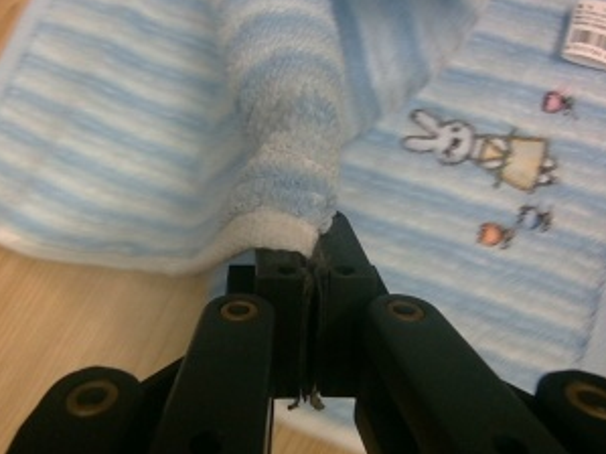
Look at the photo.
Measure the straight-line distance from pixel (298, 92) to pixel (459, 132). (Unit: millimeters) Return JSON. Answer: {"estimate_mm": 89}
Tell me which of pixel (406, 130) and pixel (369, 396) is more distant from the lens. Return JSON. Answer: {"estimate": "pixel (406, 130)"}
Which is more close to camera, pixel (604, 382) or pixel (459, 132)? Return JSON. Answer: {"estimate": "pixel (604, 382)"}
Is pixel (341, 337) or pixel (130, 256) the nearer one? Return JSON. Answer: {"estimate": "pixel (341, 337)"}
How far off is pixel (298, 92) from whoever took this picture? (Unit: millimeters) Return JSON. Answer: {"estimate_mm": 137}
